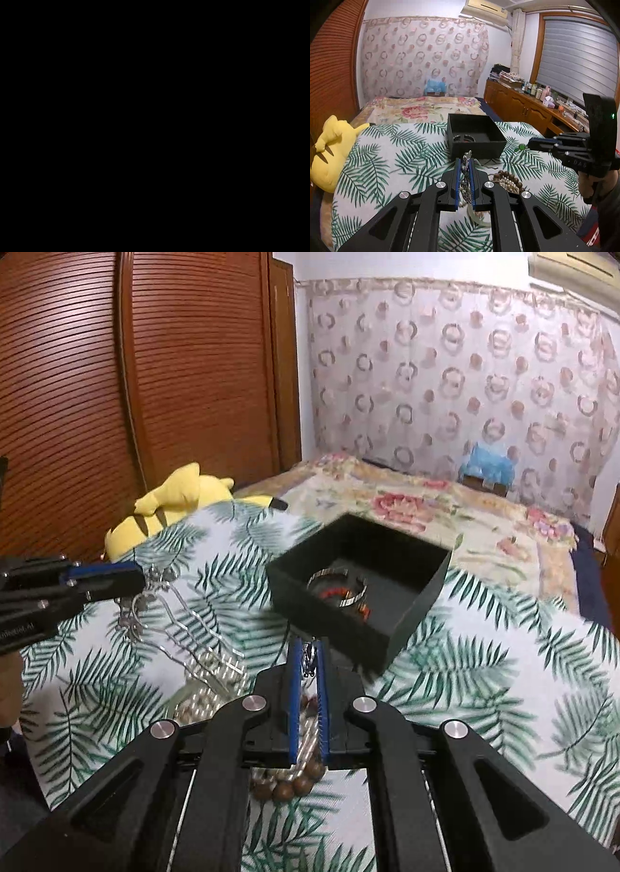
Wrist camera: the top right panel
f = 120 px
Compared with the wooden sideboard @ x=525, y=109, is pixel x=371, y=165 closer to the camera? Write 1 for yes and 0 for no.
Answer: 1
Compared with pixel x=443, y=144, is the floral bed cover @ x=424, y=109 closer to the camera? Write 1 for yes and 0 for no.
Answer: 0
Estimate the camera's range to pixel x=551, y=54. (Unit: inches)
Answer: Looks like 46.8 inches.
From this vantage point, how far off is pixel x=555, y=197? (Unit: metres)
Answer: Looks like 0.197 metres.
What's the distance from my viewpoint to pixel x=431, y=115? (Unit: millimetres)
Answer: About 1046 millimetres from the camera.
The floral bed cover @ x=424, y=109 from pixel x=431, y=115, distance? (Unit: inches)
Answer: My estimate is 7.0 inches.
